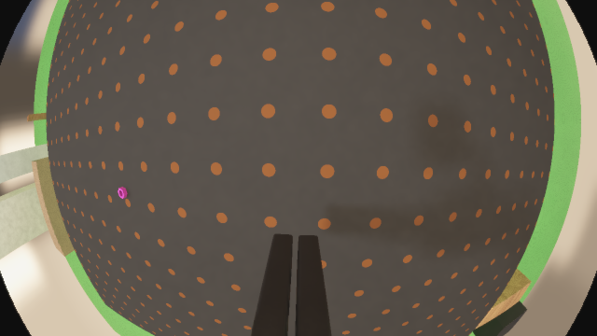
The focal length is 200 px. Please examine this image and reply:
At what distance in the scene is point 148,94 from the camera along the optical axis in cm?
11.6

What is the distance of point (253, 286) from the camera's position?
0.148 metres

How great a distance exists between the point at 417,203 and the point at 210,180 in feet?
0.491

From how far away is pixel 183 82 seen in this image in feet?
0.372

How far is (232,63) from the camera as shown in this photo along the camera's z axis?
0.360 ft

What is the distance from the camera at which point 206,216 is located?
134 millimetres

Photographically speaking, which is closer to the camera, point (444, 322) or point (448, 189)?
point (448, 189)

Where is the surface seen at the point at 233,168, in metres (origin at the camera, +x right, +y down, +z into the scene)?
(-0.043, 0.000, 0.125)

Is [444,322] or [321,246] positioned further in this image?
[444,322]

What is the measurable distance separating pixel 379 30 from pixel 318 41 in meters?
0.043

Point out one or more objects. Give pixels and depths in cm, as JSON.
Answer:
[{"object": "nut", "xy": [122, 192], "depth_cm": 13.1}]

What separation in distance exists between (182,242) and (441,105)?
0.761 feet

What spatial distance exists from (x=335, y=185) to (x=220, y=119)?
0.281 feet

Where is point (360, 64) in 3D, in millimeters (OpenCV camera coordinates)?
(38, -64, 106)

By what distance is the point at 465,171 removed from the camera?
0.116 m

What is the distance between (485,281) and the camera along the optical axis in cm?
14.3

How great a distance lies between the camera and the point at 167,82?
0.373ft

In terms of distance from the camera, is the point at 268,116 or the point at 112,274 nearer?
the point at 268,116
